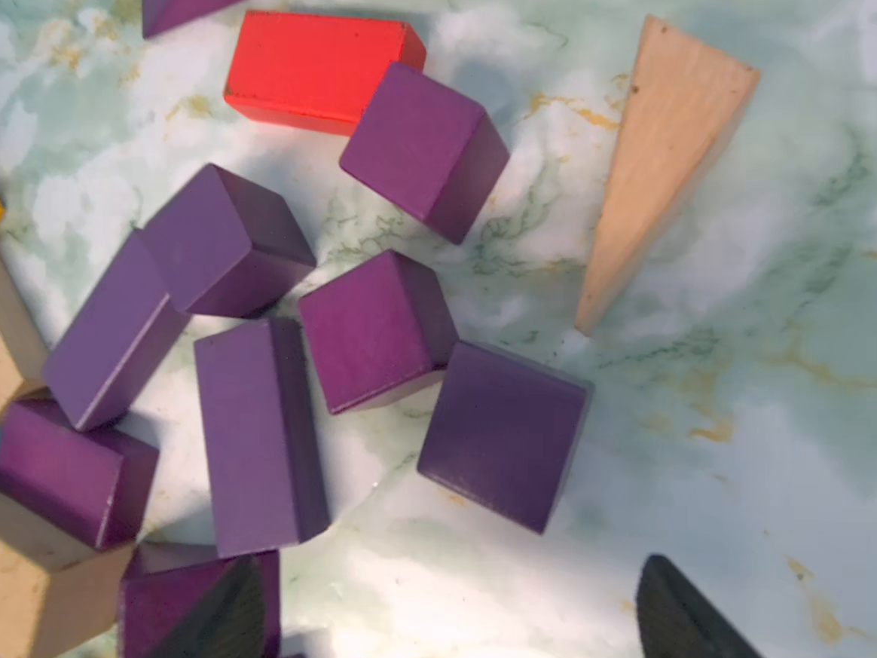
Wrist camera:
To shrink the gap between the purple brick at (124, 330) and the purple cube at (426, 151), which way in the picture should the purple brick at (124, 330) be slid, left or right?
right
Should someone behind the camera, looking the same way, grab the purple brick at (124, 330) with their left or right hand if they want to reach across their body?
right
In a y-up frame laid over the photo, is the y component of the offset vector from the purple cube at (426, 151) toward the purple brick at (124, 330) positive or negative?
negative
